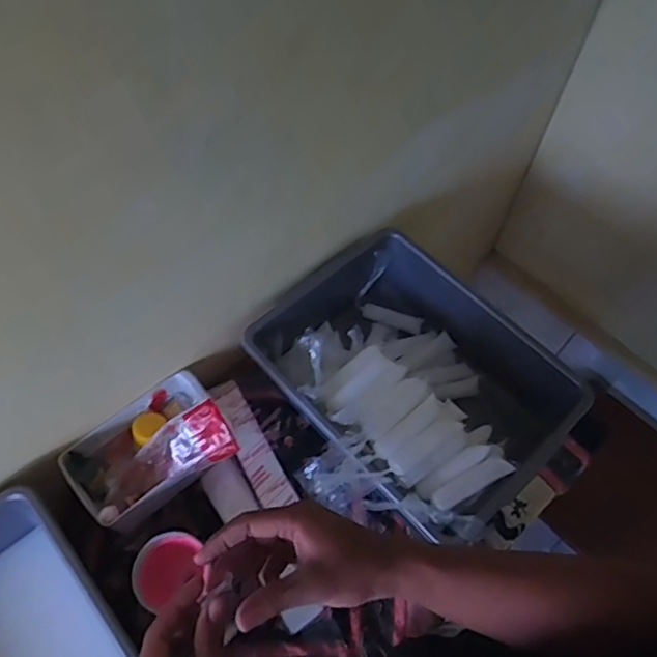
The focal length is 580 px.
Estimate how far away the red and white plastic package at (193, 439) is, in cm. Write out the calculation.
Edge pixels: (136, 461), (222, 413)
True size ≈ 11.9 cm
Size in the image = sqrt((222 - 136)^2 + (461 - 413)^2) = 98 px
Depth = focal length * true size / size in the image = 580 * 11.9 / 98 = 70.4 cm
